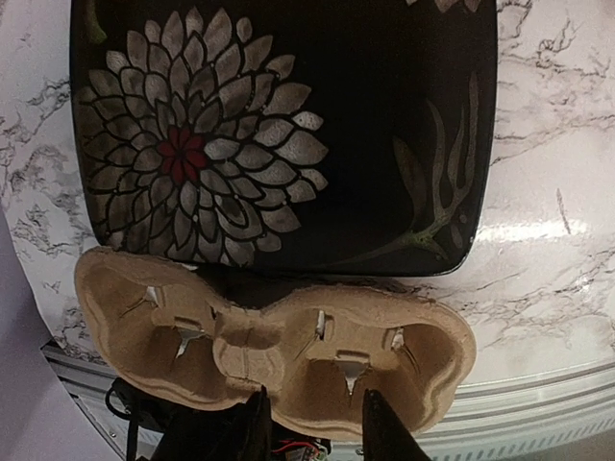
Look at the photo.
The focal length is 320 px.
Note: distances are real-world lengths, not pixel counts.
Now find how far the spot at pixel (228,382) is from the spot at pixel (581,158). The segment joining the spot at pixel (581,158) and the spot at pixel (228,382) has a length of 0.227 meters.
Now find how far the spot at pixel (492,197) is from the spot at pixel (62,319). The segment joining the spot at pixel (62,319) and the spot at pixel (492,197) has a length of 0.344 meters.
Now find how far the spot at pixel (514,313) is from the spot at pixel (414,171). The segment joining the spot at pixel (414,171) and the spot at pixel (514,313) has a length of 0.111 meters.
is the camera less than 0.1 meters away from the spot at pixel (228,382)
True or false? false
